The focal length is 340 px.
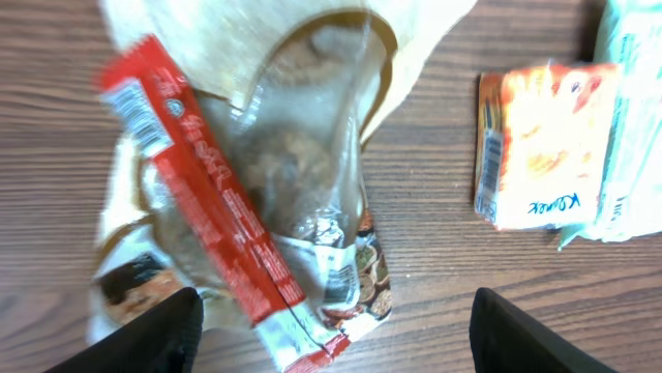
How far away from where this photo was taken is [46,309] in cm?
19.0

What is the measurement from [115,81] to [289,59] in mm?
73

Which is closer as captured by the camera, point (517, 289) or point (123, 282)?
point (123, 282)

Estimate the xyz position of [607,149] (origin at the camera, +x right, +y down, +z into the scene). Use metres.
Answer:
(0.130, -0.018, 0.157)

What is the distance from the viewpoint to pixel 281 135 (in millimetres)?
142

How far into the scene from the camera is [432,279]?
200mm

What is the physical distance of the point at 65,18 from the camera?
0.478ft

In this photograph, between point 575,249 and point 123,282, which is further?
point 575,249

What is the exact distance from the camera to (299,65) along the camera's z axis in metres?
0.13

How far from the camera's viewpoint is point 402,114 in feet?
0.55

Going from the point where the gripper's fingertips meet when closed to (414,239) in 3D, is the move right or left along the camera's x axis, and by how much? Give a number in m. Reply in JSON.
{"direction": "right", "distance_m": 0.048}

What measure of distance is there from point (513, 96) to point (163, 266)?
0.574 ft

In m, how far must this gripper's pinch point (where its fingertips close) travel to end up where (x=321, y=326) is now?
0.07

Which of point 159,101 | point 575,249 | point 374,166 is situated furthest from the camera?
point 575,249

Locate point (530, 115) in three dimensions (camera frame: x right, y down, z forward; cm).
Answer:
(8.8, -3.2, 14.8)

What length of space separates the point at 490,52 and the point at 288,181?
0.12m

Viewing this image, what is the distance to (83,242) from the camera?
179 mm

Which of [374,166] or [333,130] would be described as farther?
[374,166]

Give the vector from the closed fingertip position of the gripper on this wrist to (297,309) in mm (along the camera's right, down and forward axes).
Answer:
(-14, 19, 50)

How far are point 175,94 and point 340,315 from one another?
0.12 metres

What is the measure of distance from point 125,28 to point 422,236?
17.4 centimetres

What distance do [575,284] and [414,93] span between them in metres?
0.16

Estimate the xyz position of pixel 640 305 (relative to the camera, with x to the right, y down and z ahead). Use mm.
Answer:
(201, 77, 217)

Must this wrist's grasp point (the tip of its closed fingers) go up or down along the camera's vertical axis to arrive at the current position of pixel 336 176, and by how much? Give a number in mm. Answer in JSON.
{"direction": "up", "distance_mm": 38}

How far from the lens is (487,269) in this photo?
0.659 ft

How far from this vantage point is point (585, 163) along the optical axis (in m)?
0.16

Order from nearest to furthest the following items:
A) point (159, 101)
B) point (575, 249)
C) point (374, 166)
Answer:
1. point (159, 101)
2. point (374, 166)
3. point (575, 249)
